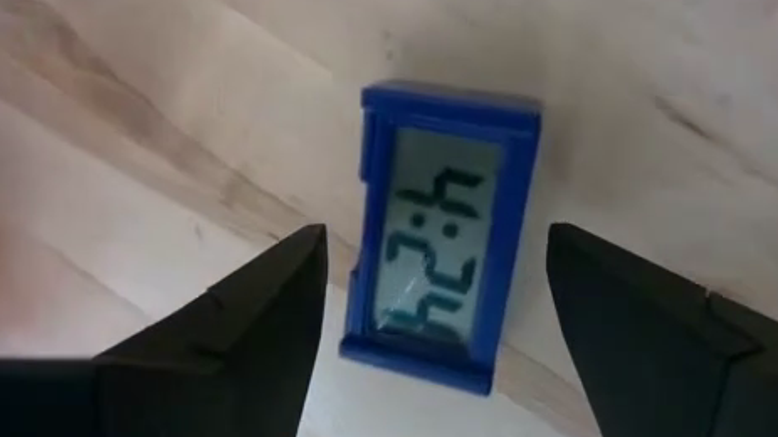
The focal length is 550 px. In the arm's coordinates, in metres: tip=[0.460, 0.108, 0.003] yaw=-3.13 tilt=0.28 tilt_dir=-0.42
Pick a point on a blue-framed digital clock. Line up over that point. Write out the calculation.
Blue-framed digital clock: pixel (451, 140)
Where the gripper would land: (441, 242)
Error right in the image ≈ 0.001 m
Error up in the image ≈ 0.021 m
Image right, in the arm's axes = (cos(yaw), sin(yaw)) = (cos(-3.13), sin(-3.13)) = (-1.000, -0.012)
Image up, in the arm's axes = (-sin(yaw), cos(yaw)) = (0.012, -1.000)
Move = error right * image right + error up * image up = 0.001 * (-1.000, -0.012) + 0.021 * (0.012, -1.000) = (-0.001, -0.021) m
Target = tip + move = (0.460, 0.108) + (-0.001, -0.021) = (0.459, 0.087) m
Length of the move = sqrt((-0.001)^2 + (-0.021)^2) = 0.021 m
Lined up before moving (within 0.02 m)? 0.021 >= 0.02, so no
